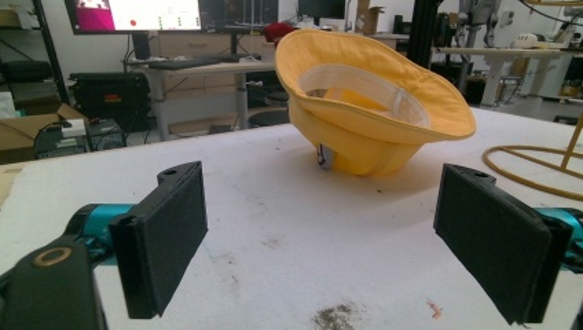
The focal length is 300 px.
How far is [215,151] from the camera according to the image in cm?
38.4

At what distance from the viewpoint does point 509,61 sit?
6.085ft

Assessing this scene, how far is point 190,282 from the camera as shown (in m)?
0.180

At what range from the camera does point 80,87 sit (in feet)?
7.340

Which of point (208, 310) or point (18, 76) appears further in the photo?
point (18, 76)

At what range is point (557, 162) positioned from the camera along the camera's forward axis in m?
0.369

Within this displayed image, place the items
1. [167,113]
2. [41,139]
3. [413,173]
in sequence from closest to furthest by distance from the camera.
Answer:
[413,173] < [41,139] < [167,113]

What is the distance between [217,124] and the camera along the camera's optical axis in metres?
2.555

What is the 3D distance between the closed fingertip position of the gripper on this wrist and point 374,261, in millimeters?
113

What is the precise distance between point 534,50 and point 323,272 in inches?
93.22

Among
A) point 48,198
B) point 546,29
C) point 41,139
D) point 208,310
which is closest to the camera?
point 208,310

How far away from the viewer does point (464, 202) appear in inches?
3.44

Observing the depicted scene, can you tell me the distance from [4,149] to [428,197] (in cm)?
212.5

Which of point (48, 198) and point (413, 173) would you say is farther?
point (413, 173)

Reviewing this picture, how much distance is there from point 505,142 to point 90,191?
53.6 cm

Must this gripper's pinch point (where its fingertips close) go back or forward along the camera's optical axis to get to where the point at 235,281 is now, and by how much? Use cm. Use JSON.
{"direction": "forward", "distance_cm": 6.8}

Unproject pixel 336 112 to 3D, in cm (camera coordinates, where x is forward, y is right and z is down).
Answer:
(24.3, 3.6, -4.3)

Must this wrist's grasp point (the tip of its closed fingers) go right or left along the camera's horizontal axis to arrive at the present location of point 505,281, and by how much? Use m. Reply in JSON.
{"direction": "right", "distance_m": 0.043}

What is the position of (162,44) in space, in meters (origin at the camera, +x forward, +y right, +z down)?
(2.272, -0.985, -0.922)

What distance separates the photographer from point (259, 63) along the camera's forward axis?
1677 millimetres

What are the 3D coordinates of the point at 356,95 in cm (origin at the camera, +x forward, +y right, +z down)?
(39.8, 8.7, -9.3)

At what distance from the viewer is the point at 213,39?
245.6 cm

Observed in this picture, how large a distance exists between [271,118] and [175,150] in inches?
41.94

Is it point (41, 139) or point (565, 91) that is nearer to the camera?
point (41, 139)

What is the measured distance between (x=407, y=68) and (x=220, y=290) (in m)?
0.351

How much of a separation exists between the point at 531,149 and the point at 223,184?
1.364ft

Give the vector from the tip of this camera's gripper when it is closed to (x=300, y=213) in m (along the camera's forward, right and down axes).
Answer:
(0.139, -0.002, 0.034)
